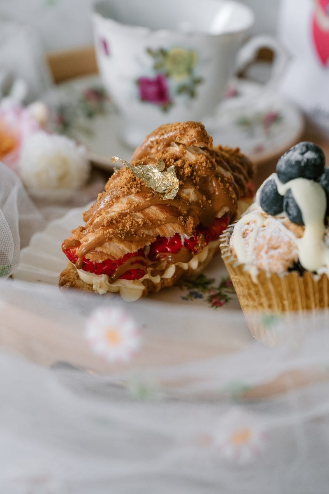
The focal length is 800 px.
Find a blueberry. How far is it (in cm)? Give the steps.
Position in the image: (301, 162)
Edges: (276, 172), (324, 153)
Size in pixels = √((324 - 276)² + (172 - 153)²) = 52 px
Physical size ≈ 1.8 cm
Depth = focal length × physical size / size in pixels = 800 × 1.8 / 52 = 27.7 cm
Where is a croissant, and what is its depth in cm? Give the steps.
Position in the image: (155, 220)
Edges: (75, 287), (237, 148)
Size in pixels = √((237 - 75)² + (287 - 148)²) = 213 px
Physical size ≈ 8.7 cm
Depth = focal length × physical size / size in pixels = 800 × 8.7 / 213 = 32.7 cm
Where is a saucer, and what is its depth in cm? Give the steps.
Position in the image: (227, 125)
Edges: (52, 117), (302, 125)
Size in pixels = √((302 - 52)² + (125 - 117)²) = 250 px
Physical size ≈ 16.5 cm
Depth = focal length × physical size / size in pixels = 800 × 16.5 / 250 = 52.8 cm
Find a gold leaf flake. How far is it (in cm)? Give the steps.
Position in the image: (155, 177)
Edges: (113, 156), (178, 187)
Size in pixels = √((178 - 113)² + (187 - 156)²) = 72 px
Physical size ≈ 2.9 cm
Depth = focal length × physical size / size in pixels = 800 × 2.9 / 72 = 32.2 cm
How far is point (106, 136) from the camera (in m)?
0.514
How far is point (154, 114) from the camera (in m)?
0.488
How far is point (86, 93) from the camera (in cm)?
55.6
